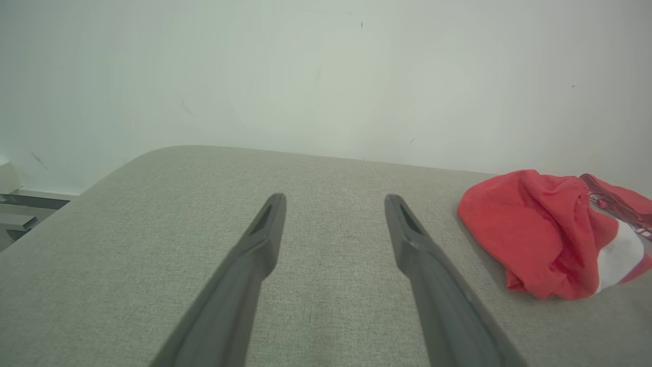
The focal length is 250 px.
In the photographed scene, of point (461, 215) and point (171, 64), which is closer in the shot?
point (461, 215)

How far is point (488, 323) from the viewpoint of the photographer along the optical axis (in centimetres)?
5.6

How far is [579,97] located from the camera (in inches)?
23.81

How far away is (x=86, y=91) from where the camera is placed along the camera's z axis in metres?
0.564

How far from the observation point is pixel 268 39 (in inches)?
20.99

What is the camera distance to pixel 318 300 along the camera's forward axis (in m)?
0.213

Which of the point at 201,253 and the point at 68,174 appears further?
the point at 68,174

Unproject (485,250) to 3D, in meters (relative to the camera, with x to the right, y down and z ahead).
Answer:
(0.188, 0.066, 0.282)

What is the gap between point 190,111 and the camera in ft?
1.960

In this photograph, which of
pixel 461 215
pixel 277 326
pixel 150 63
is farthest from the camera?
pixel 150 63

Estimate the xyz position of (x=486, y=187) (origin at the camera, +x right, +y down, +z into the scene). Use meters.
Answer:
(0.200, -0.007, 0.301)

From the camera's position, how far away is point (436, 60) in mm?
561

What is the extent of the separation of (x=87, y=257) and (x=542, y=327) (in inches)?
17.09

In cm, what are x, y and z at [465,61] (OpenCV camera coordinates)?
(33.1, -30.9, 56.4)

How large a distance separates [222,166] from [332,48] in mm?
367

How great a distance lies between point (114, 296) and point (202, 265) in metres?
0.071

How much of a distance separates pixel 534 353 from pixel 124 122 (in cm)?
85.2

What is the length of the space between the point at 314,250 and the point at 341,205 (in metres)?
0.087

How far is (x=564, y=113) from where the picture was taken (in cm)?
62.6

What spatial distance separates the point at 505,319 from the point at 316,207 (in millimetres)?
224

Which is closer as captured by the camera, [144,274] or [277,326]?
[277,326]

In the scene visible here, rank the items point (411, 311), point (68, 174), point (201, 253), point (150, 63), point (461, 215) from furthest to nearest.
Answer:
point (68, 174) > point (150, 63) > point (461, 215) > point (201, 253) > point (411, 311)

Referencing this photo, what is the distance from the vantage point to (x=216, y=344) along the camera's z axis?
5.6 centimetres
